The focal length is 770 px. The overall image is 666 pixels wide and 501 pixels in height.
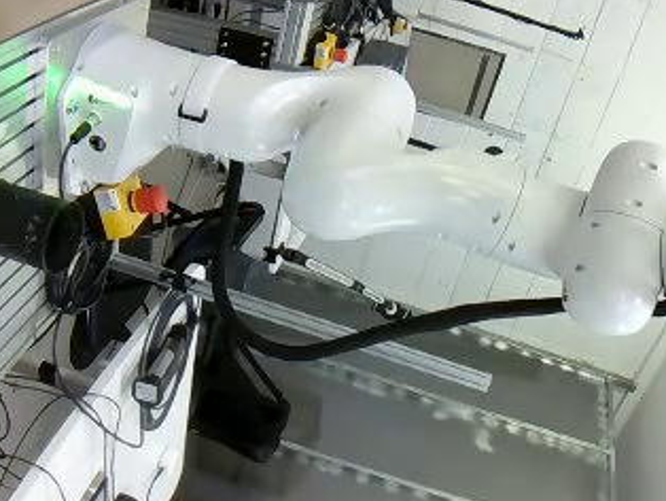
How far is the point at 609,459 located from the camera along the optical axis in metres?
3.648

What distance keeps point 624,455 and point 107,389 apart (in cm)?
355.4

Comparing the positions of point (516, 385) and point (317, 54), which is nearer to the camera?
point (317, 54)

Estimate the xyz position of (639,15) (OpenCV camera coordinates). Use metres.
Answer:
(1.372, -1.109, 3.233)

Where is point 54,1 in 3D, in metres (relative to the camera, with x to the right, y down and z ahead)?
(-0.212, -0.192, 0.539)

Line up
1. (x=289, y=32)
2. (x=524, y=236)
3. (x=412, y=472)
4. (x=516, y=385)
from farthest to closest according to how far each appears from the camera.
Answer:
(x=516, y=385) > (x=412, y=472) > (x=289, y=32) > (x=524, y=236)

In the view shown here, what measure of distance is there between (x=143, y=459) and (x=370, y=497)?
2110 mm

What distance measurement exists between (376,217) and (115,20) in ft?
1.367

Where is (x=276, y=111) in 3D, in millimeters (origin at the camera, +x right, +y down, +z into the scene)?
(-63, -154, 843)

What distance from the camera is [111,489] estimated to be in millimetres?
1131

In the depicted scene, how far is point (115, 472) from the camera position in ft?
3.678

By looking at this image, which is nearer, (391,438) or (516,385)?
(391,438)

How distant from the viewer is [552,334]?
4.098 metres

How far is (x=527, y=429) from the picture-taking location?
12.158 ft

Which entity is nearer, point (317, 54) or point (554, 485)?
point (317, 54)

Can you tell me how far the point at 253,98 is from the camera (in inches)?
33.26

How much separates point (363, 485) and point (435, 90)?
1686 mm

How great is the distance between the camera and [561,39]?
338.0 centimetres

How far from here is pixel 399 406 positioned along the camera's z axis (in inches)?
144.35

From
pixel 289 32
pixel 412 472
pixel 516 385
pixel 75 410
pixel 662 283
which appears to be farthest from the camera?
pixel 516 385

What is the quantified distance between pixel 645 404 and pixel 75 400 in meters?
3.570

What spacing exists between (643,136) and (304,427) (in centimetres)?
211.0

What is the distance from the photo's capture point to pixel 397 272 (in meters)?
4.036
